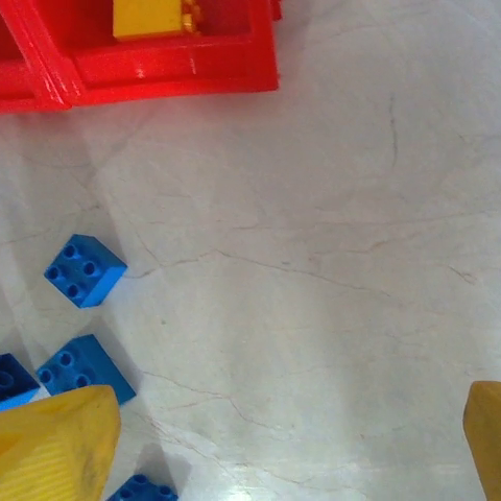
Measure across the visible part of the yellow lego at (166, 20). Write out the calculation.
True size ≈ 4.8 cm
Endpoints: (114, 20), (201, 20)
Size in pixels = 201 - 114 = 87 px
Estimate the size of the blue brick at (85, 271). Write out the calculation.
True size ≈ 3.5 cm
Endpoints: (60, 252), (110, 290)
Size in pixels = sqrt((110 - 60)^2 + (290 - 252)^2) = 63 px
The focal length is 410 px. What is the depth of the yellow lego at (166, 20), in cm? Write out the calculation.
Distance = focal length * true size / size in pixels = 410 * 4.8 / 87 = 22.6 cm
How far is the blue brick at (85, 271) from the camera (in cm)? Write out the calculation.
Distance = focal length * true size / size in pixels = 410 * 3.5 / 63 = 22.8 cm
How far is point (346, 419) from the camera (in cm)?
22.9
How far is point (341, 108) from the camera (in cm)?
23.9
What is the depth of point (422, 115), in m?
0.23
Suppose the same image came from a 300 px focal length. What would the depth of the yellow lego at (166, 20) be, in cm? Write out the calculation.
Distance = focal length * true size / size in pixels = 300 * 4.8 / 87 = 16.6 cm
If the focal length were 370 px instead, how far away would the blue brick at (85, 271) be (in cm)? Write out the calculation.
Distance = focal length * true size / size in pixels = 370 * 3.5 / 63 = 20.6 cm
